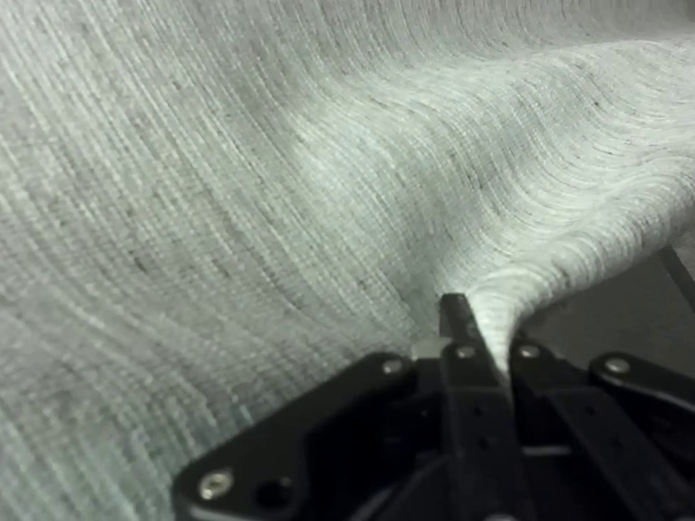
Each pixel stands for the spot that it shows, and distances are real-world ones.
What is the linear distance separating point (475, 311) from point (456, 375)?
4.1 cm

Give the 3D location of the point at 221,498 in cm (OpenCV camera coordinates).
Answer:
(-2.0, 3.7, 8.4)

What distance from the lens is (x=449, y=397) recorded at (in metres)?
0.101

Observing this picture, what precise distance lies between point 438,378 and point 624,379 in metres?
0.040

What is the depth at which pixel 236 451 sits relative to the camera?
0.310 ft

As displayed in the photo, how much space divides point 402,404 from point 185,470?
4.8cm

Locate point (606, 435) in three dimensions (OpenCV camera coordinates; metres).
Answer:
(0.044, 0.030, 0.089)

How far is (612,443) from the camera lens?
8.7 cm

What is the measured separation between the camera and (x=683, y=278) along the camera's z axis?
4.171 feet

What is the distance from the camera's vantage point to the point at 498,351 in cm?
13.1

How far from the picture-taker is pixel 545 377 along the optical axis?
0.377 feet

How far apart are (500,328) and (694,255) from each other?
1.349 meters

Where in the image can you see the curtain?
(190, 181)

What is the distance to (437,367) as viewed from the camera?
0.414ft

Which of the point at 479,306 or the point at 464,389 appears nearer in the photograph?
the point at 464,389

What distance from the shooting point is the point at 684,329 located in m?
1.314
